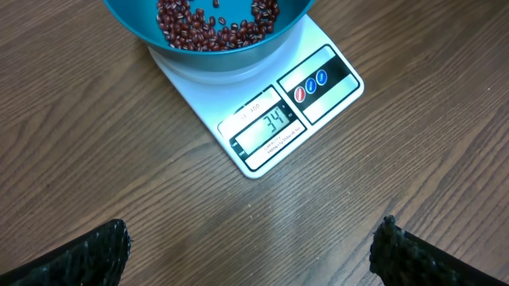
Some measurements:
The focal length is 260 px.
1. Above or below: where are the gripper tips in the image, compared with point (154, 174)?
Below
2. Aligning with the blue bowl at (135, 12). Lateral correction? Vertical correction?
9.6 centimetres left, 7.6 centimetres up
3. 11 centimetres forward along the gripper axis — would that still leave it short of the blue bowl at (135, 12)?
Yes
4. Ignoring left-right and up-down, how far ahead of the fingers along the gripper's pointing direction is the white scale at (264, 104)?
16.7 centimetres
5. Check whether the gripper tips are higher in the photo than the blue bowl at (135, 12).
No
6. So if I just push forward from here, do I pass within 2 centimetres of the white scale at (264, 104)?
Yes
